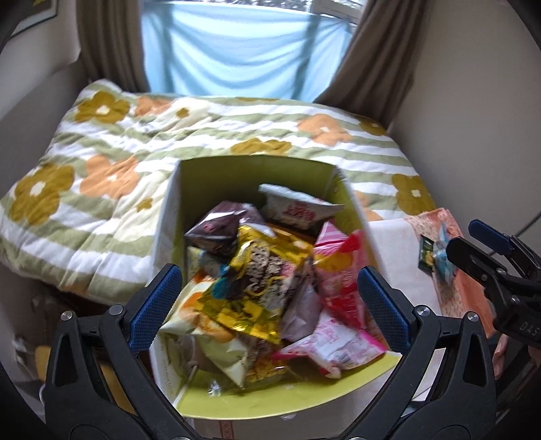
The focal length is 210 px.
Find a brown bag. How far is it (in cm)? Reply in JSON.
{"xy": [216, 230], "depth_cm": 24.4}
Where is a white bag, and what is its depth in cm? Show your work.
Pixel: (298, 206)
Endpoints: (291, 226), (302, 192)
Span in pixels = √((302 − 291)² + (226 − 192)²) = 36 px
True span ≈ 4.8 cm
Distance from the camera = focal length × true span / span in pixels = 210 × 4.8 / 36 = 28.0 cm
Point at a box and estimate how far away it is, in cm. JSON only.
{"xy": [216, 172], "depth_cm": 29.2}
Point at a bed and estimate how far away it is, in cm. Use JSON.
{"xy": [101, 169], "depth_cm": 57.2}
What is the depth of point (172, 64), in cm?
100.5
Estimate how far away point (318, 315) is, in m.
0.217
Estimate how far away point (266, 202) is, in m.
0.282
